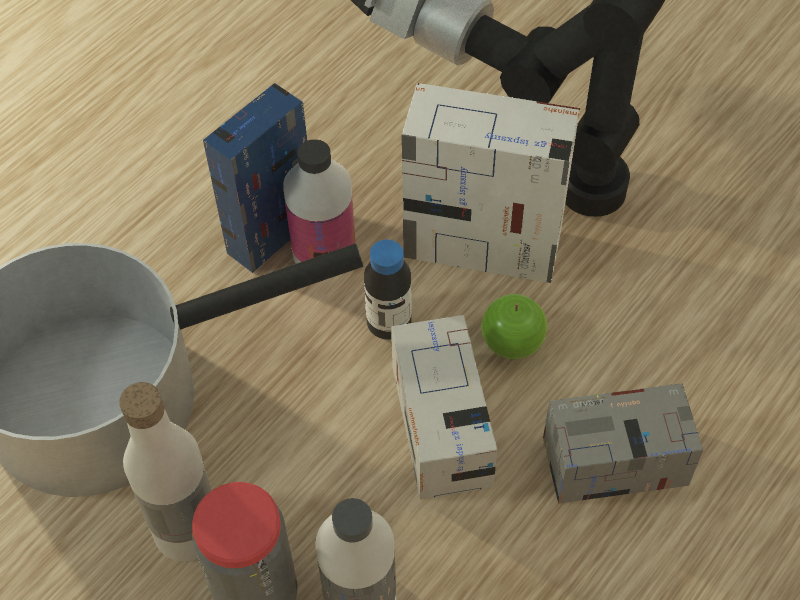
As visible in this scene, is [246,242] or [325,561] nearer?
[325,561]

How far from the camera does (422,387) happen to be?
3.648 feet

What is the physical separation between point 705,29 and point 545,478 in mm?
602

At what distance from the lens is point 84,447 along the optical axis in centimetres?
106.2

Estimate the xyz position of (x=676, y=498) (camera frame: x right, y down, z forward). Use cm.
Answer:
(24.5, 17.6, 113.1)

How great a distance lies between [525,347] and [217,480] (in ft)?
1.001

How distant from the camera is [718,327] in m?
1.230

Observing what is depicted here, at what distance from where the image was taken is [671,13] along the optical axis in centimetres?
146.8

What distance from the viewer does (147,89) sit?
141.2cm

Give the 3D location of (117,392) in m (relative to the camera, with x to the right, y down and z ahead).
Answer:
(-0.264, 0.086, 1.193)

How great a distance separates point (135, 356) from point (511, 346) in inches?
14.05

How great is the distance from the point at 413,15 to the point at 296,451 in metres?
0.421

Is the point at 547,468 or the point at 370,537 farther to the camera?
the point at 547,468

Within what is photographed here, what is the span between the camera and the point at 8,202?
1325 millimetres

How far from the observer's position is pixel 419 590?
3.563ft

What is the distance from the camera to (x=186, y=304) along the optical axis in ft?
3.647

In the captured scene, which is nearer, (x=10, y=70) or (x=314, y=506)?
(x=314, y=506)
